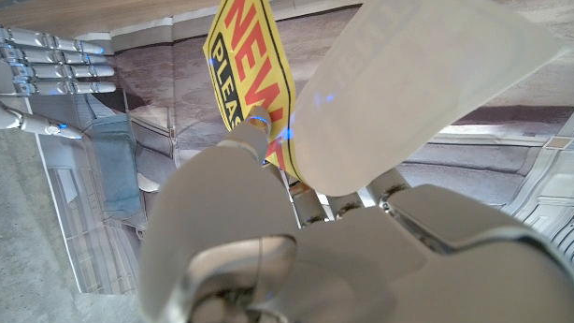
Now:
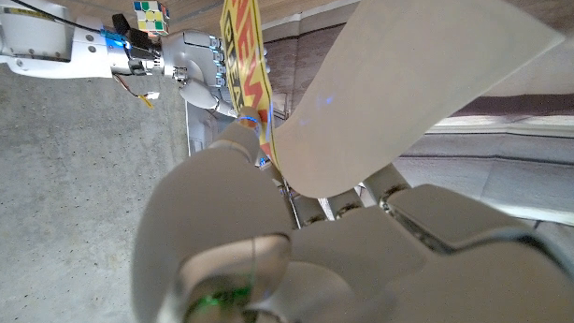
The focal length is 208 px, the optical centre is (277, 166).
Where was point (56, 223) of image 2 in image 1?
out of view
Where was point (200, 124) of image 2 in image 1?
[65, 147]
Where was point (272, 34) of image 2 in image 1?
[142, 38]
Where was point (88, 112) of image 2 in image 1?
out of view
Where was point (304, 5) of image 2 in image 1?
[170, 8]
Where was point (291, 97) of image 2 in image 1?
[174, 112]
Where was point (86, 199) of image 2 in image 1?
out of view
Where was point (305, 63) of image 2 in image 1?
[183, 73]
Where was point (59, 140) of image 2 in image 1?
out of view
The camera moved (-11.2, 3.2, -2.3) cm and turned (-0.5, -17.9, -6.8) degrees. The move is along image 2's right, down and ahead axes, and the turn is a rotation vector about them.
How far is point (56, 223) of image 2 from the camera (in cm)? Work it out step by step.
Match in image 1: out of view, so can't triangulate
Estimated depth ~ 63.4 cm
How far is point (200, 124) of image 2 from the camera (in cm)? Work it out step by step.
Match in image 1: (65, 147)
Lens distortion: small
With the camera's turn undone = (65, 147) rotated by (0.5, 17.9, 6.8) degrees = (171, 133)
Shift in x = 171 - 200 = -29 px
Pixels from centre = 171 - 277 = -106 px
Depth = (focal length * move right - pixels from centre * move ahead) / shift = (208 * (-11.2) - (-106) * (-2.3)) / (-29) = (-2329.6 - 243.8) / (-29) = -2573.4 / (-29) = 88.7 cm
